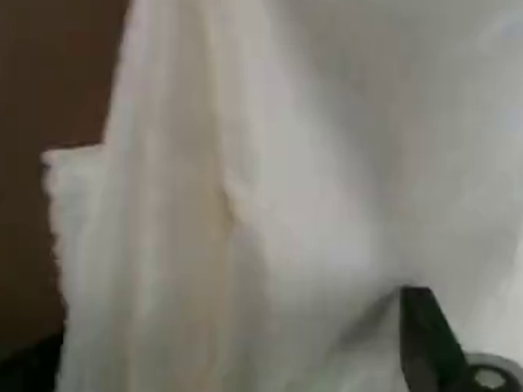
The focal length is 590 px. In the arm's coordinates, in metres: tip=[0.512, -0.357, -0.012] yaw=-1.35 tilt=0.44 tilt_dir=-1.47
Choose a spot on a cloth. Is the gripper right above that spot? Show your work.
Cloth: pixel (411, 65)
Where the gripper would land: (251, 300)
Error right in the image: about 0.042 m
Error up in the image: about 0.062 m
Image right, in the arm's axes = (cos(yaw), sin(yaw)) = (cos(-1.35), sin(-1.35)) = (0.219, -0.976)
Image up, in the arm's axes = (-sin(yaw), cos(yaw)) = (0.976, 0.219)
Move = error right * image right + error up * image up = 0.042 * (0.219, -0.976) + 0.062 * (0.976, 0.219) = (0.070, -0.027) m
Target = tip + move = (0.512, -0.357) + (0.070, -0.027) = (0.582, -0.384) m
Length of the move = sqrt(0.070^2 + (-0.027)^2) = 0.075 m
Lined up (within 0.02 m)? 0.075 >= 0.02, so no
